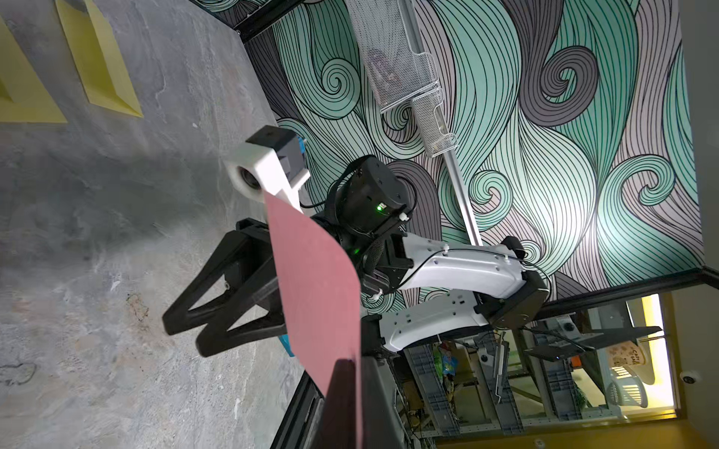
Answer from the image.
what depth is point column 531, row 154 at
67.7 centimeters
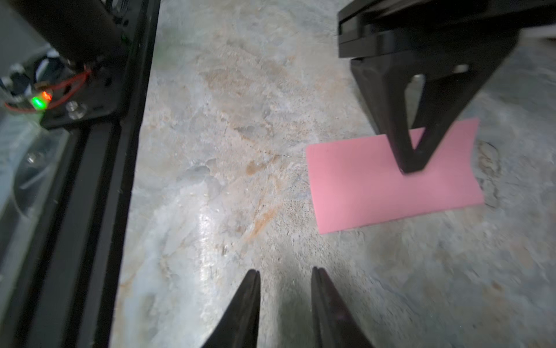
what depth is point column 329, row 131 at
16.9 centimeters
